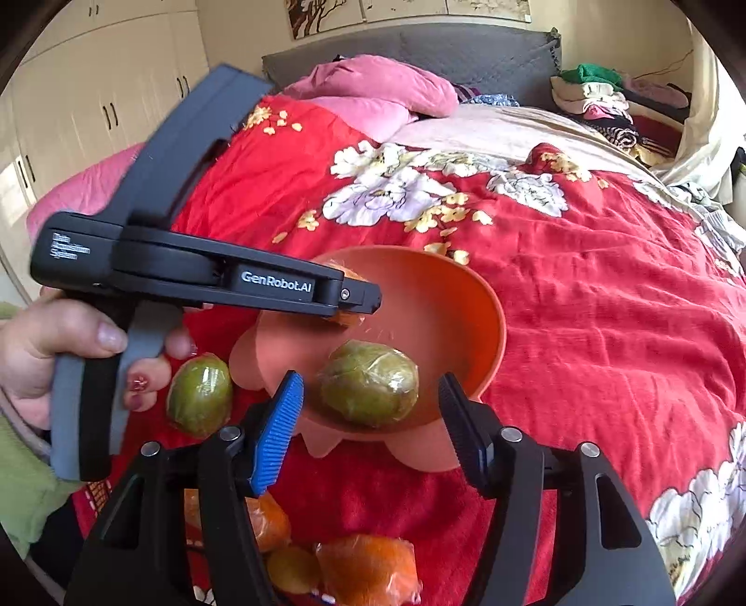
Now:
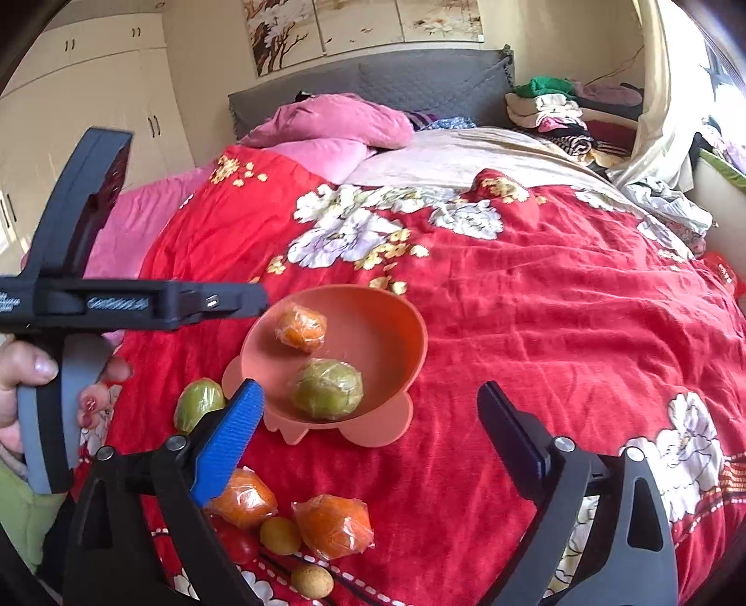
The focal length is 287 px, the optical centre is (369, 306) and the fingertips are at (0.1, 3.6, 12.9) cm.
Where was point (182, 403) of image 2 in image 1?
[176, 386]
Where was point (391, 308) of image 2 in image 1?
[457, 281]
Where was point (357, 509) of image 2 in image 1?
[403, 557]
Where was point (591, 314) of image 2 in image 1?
[670, 318]
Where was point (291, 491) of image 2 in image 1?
[310, 516]
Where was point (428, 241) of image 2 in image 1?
[491, 208]
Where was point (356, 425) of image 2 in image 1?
[410, 440]
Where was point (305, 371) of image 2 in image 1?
[343, 360]
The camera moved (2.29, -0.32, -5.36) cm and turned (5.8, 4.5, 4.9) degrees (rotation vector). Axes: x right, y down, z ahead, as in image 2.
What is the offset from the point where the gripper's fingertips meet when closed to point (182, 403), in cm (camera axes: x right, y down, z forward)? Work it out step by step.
Match in image 1: (176, 386)
Lens distortion: too large to triangulate
Estimated depth: about 17.8 cm
Right of the camera: about -14.5 cm
Down from the camera: about 7.5 cm
From the fingertips = (right, down, depth) - fingertips = (-14.5, 7.5, 17.8) - (0.1, 3.6, 12.9) = (-14.6, 3.9, 4.9) cm
Between the fingers? no
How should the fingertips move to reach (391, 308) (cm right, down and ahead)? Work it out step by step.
Match in image 1: (457, 281)
Lens distortion: small
Corrected for the turn = (457, 281) rotated by (-5.8, -4.5, -4.9) degrees = (431, 304)
Parallax in x = 431 - 391 = 40 px
Pixels from centre = 431 - 369 = 62 px
Depth = (focal length * move right - pixels from centre * move ahead) / parallax = (287 * 2.29 - 62 * (-5.36)) / 40 = (657.23 - (-332.32)) / 40 = 989.55 / 40 = 24.7 cm
Right of the camera = (x - centre x) * depth / focal length = (391 - 369) * 24.7 / 287 = 1.9 cm
Down from the camera = (y - centre y) * depth / focal length = (308 - 306) * 24.7 / 287 = 0.2 cm
From the fingertips = (right, down, depth) - fingertips = (1.9, 0.2, 24.7) - (0.1, 3.6, 12.9) = (1.8, -3.4, 11.8) cm
Between the fingers? no
